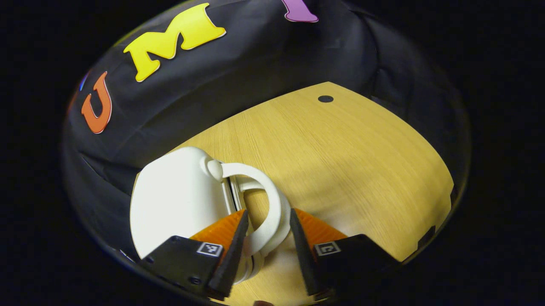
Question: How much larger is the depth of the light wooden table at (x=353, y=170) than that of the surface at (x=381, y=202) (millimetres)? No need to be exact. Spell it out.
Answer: sixty-two millimetres

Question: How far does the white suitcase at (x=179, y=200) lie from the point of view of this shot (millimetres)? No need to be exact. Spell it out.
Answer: one hundred thirty-nine millimetres

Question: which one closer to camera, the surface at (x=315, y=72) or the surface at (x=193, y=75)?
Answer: the surface at (x=193, y=75)

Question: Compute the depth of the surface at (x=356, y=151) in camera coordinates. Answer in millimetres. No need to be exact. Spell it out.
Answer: two hundred sixty-five millimetres

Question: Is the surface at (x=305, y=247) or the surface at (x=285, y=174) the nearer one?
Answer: the surface at (x=305, y=247)

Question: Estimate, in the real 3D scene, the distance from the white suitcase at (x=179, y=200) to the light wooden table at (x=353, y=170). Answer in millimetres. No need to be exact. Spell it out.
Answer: three hundred eleven millimetres

